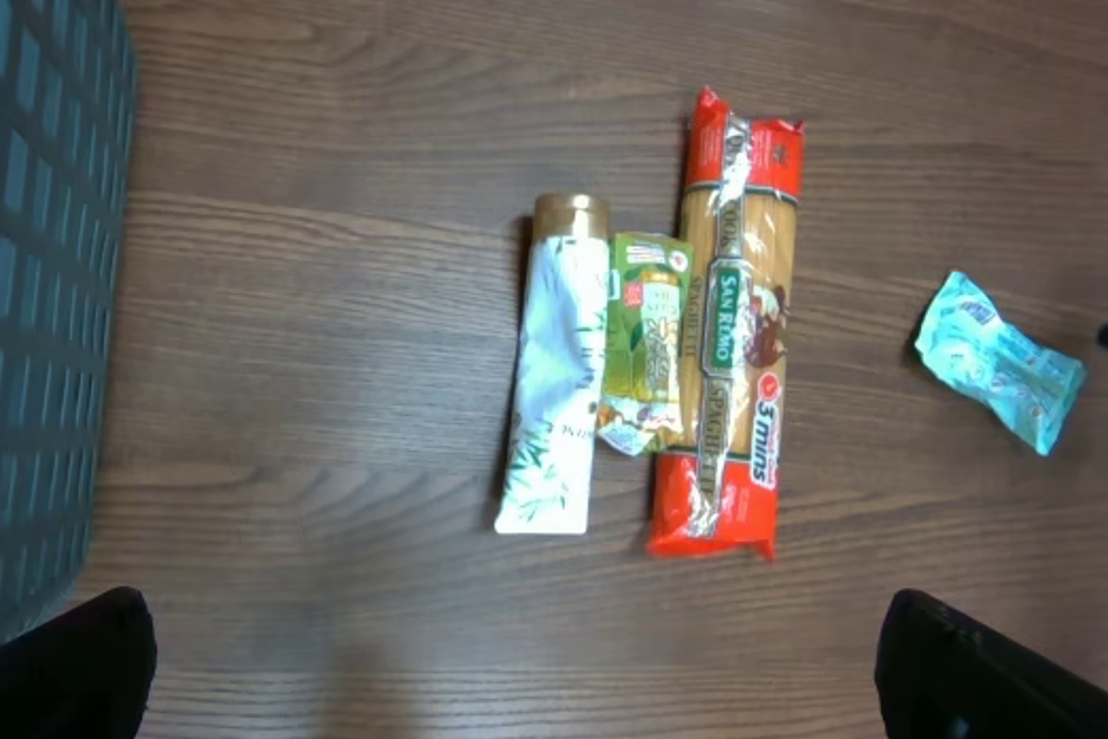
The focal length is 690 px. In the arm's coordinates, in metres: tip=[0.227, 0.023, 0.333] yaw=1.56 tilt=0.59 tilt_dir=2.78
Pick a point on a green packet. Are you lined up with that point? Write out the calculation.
Green packet: pixel (639, 425)
Spot straight below the gripper: (376, 487)
Gap right in the picture ≈ 0.158 m
Gap up in the picture ≈ 0.041 m
Picture right, in the arm's axes = (cos(yaw), sin(yaw)) = (cos(1.56), sin(1.56)) = (0.011, 1.000)
Picture up, in the arm's axes = (-sin(yaw), cos(yaw)) = (-1.000, 0.011)
Move = gap right * picture right + gap up * picture up = 0.158 * (0.011, 1.000) + 0.041 * (-1.000, 0.011) = (-0.039, 0.158) m
Goal = tip + move = (0.227, 0.023) + (-0.039, 0.158) = (0.188, 0.181) m
Distance to move = sqrt((-0.039)^2 + 0.158^2) = 0.163 m
Lined up (within 0.02 m)? 0.163 >= 0.02, so no
